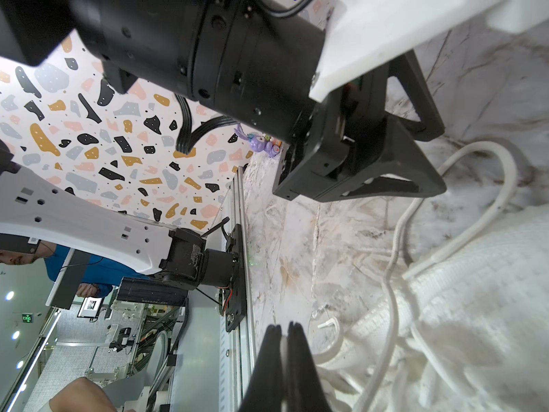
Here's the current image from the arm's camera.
What's the depth of the surface at (383, 237) in this frame, in inches? Leave out the unit.
=> 7.5
Range to the surface at (223, 392), in inches? Leave out the unit.
=> 14.7
Determine the distance from the surface at (429, 357) to the surface at (427, 232). Give it in inches. Leave out the unit.
=> 3.4
Which is the closer of the two, the surface at (40, 156) or the surface at (427, 232)?
=> surface at (427, 232)
Measure the surface at (352, 215) to the surface at (223, 392), straight line. Give it in inches. Leave out the unit.
=> 13.5
Say which is nearer to the lens: the surface at (352, 215) or the surface at (458, 394).
=> surface at (458, 394)
How far is the surface at (40, 156) located from the surface at (458, 394), in inches? Leave out the unit.
=> 33.8
